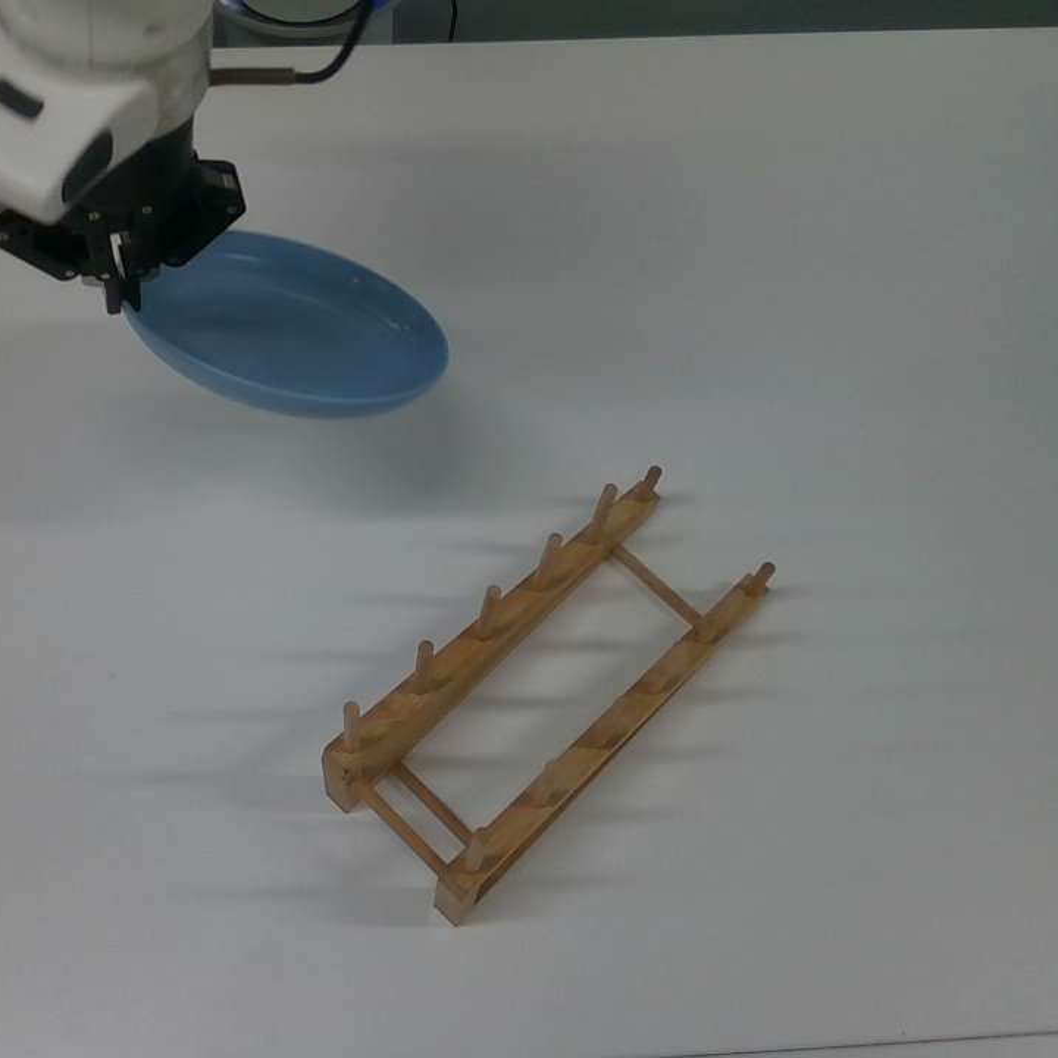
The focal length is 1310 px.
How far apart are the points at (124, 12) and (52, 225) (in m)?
0.20
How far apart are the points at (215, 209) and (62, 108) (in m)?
0.15
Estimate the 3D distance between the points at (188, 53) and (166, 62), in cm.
1.2
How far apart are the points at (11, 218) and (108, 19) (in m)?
0.17
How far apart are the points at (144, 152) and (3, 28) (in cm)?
7.7
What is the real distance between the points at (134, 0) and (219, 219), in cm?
18.5
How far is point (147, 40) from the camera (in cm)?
49.7
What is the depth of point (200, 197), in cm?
65.3
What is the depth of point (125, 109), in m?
0.51
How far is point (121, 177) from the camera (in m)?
0.57
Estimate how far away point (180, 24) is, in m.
0.50
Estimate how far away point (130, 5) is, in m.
0.48
